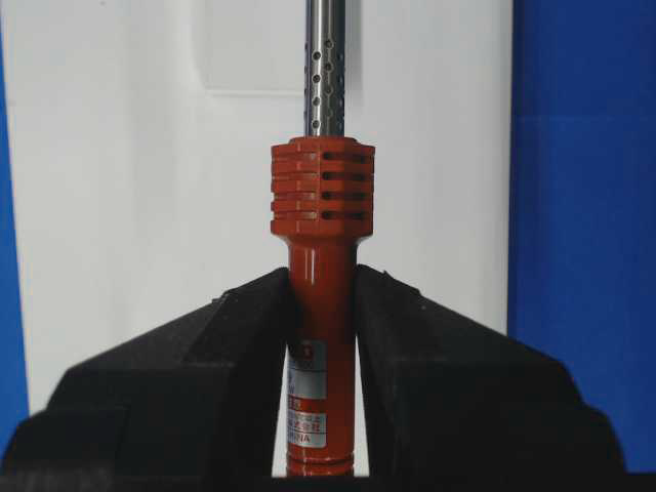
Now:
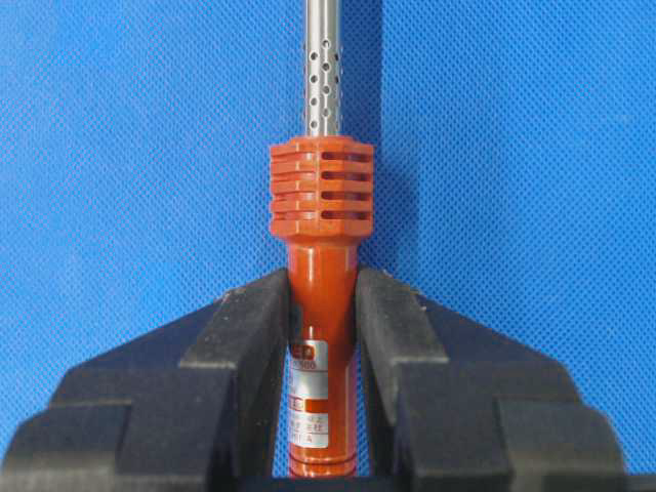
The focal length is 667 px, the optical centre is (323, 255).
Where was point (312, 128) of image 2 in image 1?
moved
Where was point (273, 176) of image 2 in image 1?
moved
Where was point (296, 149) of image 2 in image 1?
moved
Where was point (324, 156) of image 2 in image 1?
moved
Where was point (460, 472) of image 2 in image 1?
on the gripper
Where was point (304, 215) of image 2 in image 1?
moved
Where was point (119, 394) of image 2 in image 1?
on the gripper
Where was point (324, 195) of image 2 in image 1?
moved
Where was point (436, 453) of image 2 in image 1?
on the gripper
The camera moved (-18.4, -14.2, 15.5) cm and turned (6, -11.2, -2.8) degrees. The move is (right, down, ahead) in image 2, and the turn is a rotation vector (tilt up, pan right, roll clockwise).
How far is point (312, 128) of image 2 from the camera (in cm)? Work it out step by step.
Same point in image 1: it moved, so can't triangulate
Depth by eye ≈ 15.5 cm
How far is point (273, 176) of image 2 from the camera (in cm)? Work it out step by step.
Same point in image 1: it moved, so can't triangulate
Depth by eye ≈ 15.6 cm
